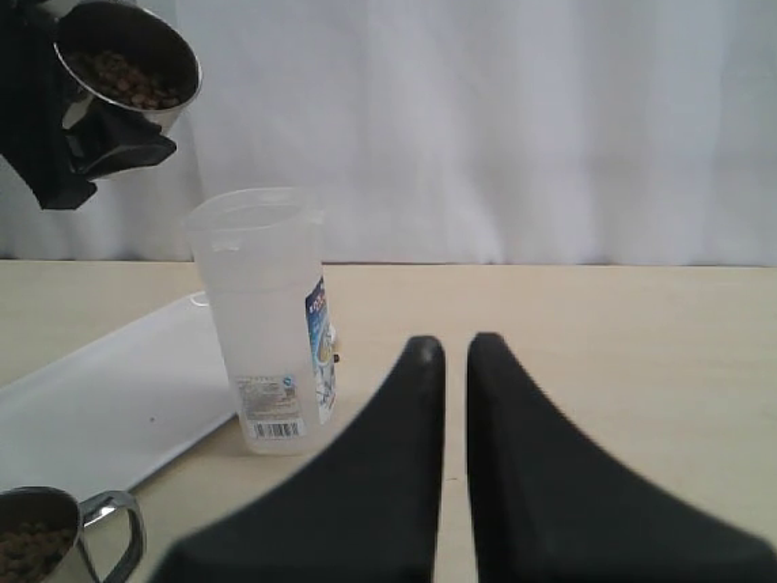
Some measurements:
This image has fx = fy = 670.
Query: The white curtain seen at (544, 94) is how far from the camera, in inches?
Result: 25.3in
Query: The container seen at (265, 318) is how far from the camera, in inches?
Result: 15.9in
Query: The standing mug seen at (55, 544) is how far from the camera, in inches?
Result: 12.7in
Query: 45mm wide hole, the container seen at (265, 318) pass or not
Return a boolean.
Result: false
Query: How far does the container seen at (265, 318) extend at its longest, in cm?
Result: 17.6cm
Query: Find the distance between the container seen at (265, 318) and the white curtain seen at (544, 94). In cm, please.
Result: 36.6cm
